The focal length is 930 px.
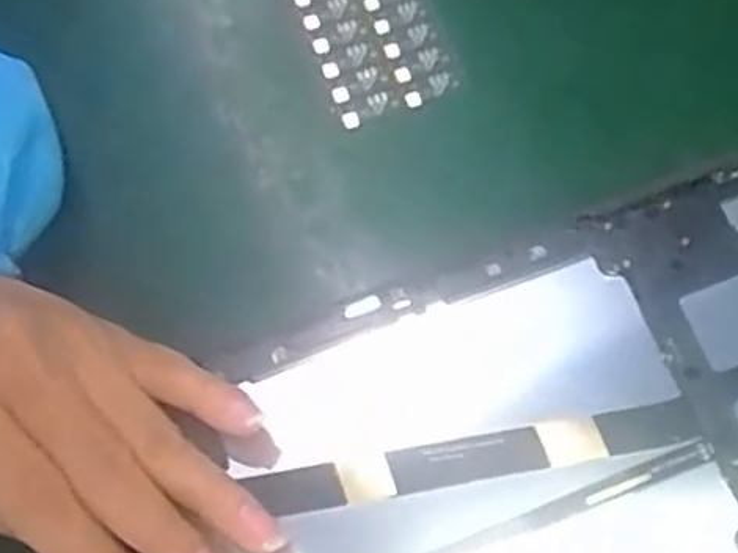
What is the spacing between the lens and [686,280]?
0.292 metres

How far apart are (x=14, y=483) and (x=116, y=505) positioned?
0.086 feet

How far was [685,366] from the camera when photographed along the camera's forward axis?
0.281 metres

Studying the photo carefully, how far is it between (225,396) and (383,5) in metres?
0.185

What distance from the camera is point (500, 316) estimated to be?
434mm

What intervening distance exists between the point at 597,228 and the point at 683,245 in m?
0.029

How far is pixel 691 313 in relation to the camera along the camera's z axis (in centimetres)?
28.8

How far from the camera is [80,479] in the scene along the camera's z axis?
10.22 inches

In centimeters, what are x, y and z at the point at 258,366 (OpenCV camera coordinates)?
(-3.4, 2.9, 30.0)

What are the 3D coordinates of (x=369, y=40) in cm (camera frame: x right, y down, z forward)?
(0.2, -9.2, 37.7)

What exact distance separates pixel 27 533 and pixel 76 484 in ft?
0.056

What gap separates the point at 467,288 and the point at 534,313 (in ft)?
0.438

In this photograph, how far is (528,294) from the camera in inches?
16.80

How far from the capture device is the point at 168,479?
26.7cm

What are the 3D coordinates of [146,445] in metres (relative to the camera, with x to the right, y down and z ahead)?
(-0.062, 0.048, 0.270)

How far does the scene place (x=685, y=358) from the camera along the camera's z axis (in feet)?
0.926

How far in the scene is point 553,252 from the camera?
302 millimetres
